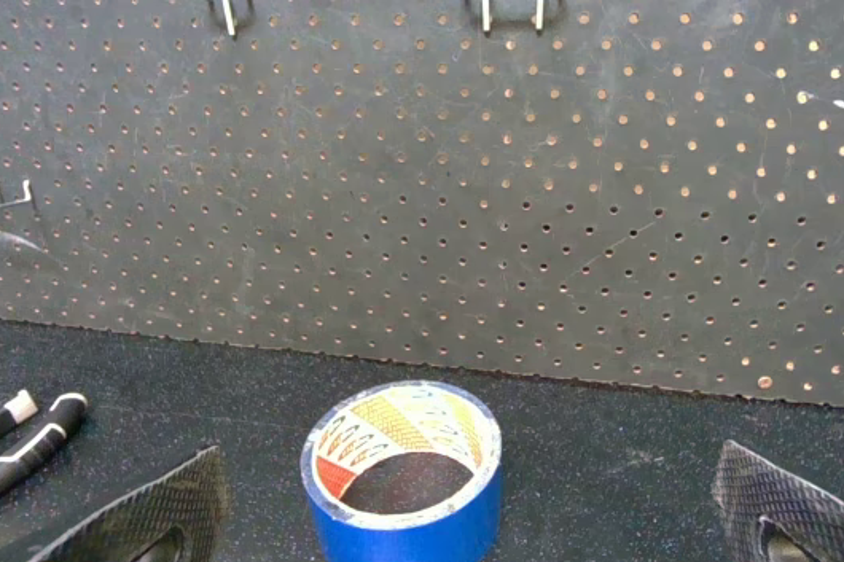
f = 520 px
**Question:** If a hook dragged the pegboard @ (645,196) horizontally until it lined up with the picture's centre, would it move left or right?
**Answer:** left

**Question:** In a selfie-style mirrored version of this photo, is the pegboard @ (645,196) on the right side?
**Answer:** no

